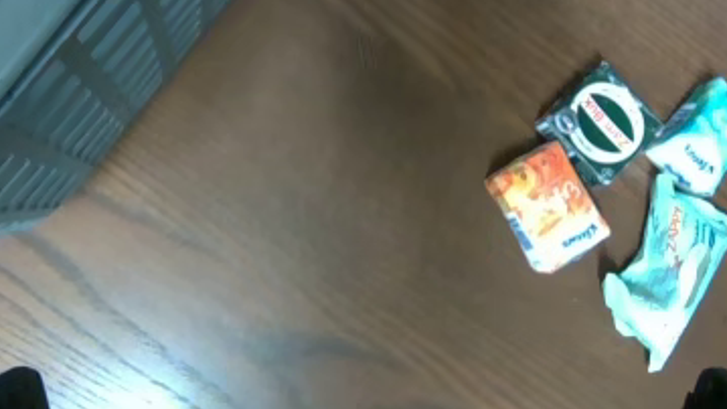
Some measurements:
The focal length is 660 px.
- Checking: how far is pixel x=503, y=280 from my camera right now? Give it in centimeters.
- Estimated at 45.5 centimetres.
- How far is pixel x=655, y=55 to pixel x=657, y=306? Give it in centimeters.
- My estimate is 18.6 centimetres.
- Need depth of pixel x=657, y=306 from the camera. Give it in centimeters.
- Pixel x=657, y=306 sits about 44.1 centimetres away.
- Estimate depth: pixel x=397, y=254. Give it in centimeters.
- Roughly 44.5 centimetres from the viewpoint.
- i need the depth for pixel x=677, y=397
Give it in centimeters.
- Looks like 46.7 centimetres.
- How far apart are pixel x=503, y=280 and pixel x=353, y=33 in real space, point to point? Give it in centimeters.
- About 19.9 centimetres, straight-line.
